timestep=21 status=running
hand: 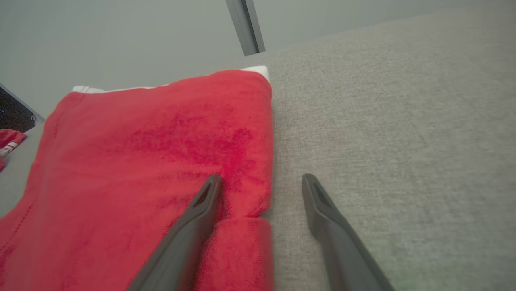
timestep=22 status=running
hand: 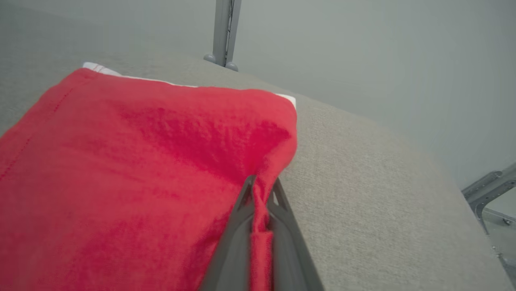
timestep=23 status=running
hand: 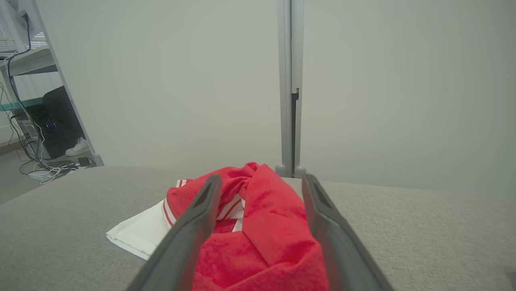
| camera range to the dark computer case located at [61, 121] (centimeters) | 155.5 |
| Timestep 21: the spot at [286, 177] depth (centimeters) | 10.7 |
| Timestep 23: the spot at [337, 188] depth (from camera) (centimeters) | 35.3 |
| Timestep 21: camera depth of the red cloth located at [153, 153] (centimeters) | 11.4 |
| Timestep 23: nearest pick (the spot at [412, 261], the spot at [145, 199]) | spot at [412, 261] |
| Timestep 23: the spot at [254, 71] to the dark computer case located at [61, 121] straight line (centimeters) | 184.4 |
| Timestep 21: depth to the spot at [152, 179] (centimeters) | 10.5 |
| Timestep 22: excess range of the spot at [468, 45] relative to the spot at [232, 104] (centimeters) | 31.6 |
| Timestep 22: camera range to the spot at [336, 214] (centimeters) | 16.2 |
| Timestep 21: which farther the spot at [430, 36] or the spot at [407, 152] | spot at [430, 36] |
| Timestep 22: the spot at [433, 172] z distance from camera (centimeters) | 26.3 |
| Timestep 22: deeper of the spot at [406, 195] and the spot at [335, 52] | spot at [335, 52] |
